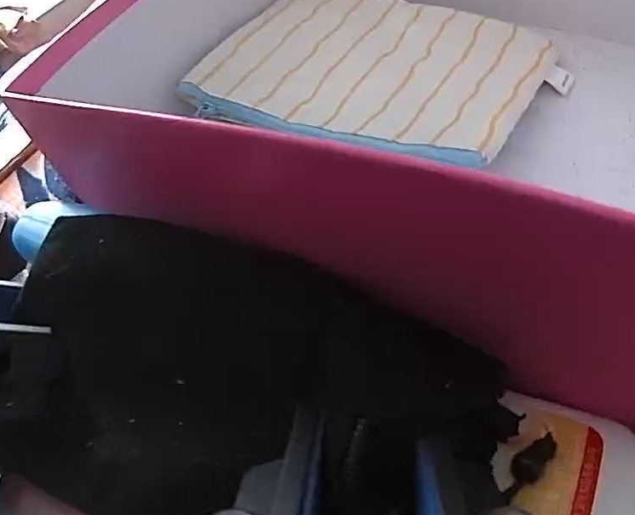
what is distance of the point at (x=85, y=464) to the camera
Roughly 134 millimetres from the viewpoint.

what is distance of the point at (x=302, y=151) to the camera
Roughly 112 millimetres from the viewpoint.

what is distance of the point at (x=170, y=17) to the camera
Roughly 271 millimetres from the viewpoint.

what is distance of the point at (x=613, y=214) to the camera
Roughly 79 millimetres from the viewpoint.

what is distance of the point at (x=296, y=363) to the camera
Roughly 132 millimetres from the viewpoint.

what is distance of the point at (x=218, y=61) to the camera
Roughly 289 millimetres from the viewpoint.

